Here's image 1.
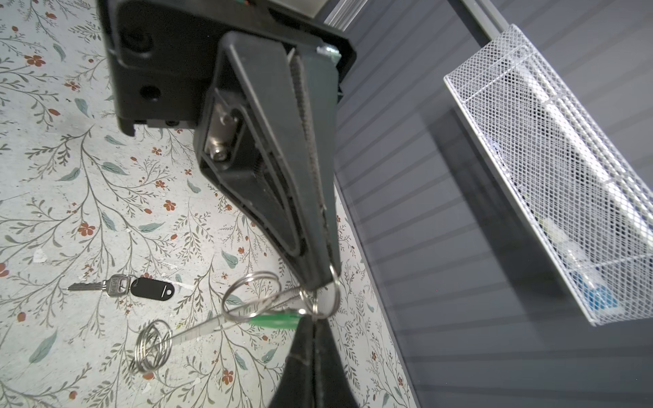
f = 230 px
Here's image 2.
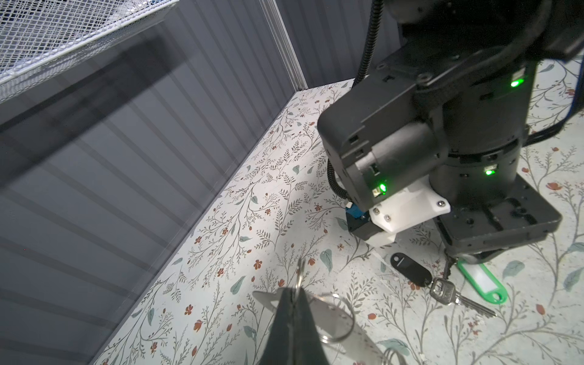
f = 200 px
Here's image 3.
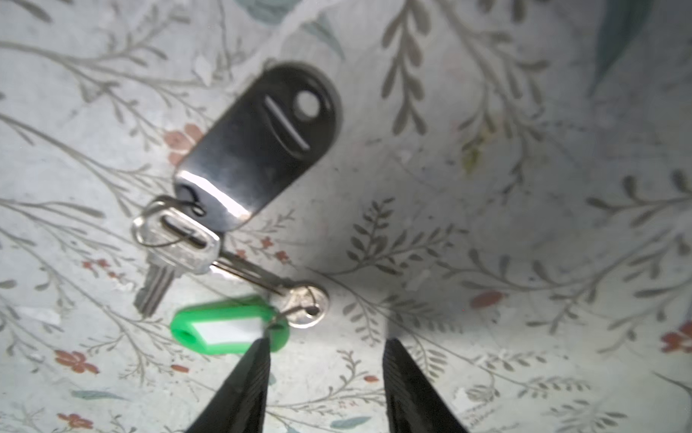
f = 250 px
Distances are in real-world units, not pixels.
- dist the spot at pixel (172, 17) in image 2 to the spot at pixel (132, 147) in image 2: 0.299m.
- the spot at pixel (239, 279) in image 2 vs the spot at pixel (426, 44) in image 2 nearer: The spot at pixel (426, 44) in image 2.
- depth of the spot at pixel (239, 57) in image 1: 0.070m.
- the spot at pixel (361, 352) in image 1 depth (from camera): 0.473m.
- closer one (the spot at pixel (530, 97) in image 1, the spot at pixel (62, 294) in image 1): The spot at pixel (62, 294) in image 1.
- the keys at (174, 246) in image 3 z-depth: 0.076m.
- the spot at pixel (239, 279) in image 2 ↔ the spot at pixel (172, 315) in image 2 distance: 0.142m.
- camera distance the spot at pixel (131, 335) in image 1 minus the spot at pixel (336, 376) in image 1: 0.202m.
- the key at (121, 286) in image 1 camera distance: 0.278m.
